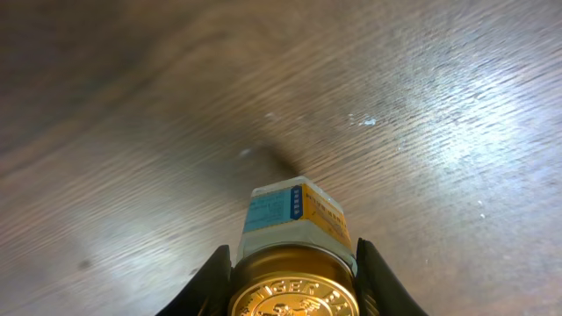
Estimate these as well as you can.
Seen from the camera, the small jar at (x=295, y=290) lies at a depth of 74 millimeters.
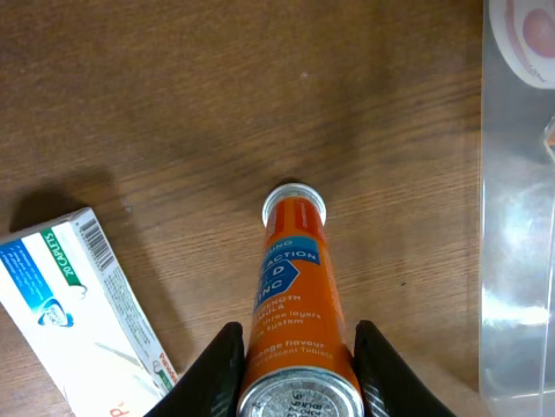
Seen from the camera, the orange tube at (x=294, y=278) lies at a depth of 112 millimeters.
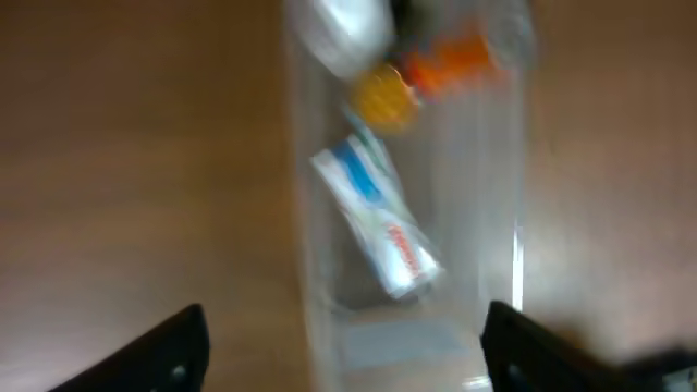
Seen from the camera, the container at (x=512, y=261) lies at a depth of 343 millimeters.
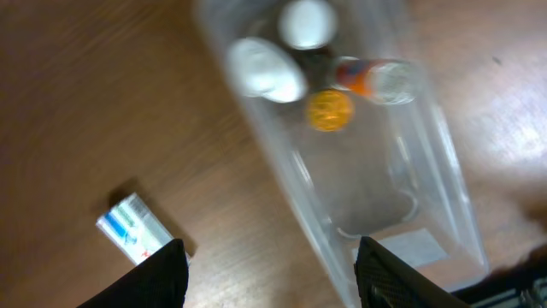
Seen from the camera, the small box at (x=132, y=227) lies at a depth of 344 millimeters.
